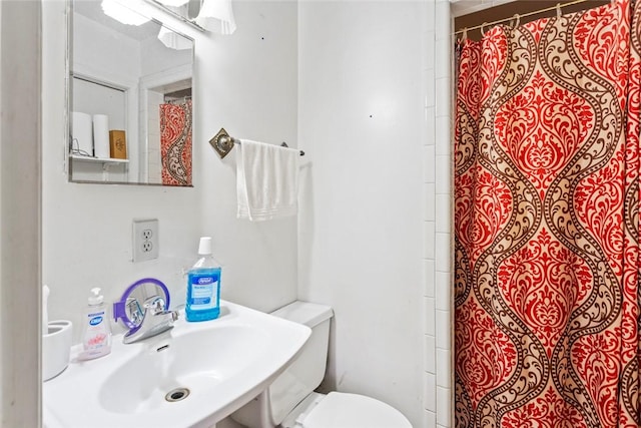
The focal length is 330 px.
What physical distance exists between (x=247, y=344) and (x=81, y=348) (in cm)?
39

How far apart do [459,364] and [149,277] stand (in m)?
1.13

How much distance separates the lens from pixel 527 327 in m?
1.11

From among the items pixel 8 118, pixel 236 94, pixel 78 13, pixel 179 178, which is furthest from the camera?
pixel 236 94

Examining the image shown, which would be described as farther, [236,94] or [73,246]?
[236,94]

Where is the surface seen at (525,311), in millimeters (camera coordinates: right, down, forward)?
(686, 325, 1109)

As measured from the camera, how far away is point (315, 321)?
1.36 meters

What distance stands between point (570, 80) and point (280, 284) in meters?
1.29

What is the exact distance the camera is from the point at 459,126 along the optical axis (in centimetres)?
124

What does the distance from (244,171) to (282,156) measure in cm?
22

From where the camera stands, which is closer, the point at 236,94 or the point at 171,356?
the point at 171,356

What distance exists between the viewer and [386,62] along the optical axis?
4.39ft

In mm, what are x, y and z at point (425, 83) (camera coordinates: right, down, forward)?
(392, -488, 1240)

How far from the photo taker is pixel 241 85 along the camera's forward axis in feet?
4.12

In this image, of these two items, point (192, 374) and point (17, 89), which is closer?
point (17, 89)

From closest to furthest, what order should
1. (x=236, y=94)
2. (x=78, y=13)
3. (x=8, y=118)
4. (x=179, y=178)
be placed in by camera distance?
(x=8, y=118) < (x=78, y=13) < (x=179, y=178) < (x=236, y=94)

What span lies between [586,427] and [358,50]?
1572mm

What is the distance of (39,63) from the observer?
24 cm

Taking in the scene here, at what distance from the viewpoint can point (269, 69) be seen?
1394mm

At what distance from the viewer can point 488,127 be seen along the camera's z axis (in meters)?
1.17

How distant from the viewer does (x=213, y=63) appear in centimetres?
115

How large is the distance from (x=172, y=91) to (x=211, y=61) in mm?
218

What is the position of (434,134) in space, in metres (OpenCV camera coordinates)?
(0.42, -0.29, 1.22)
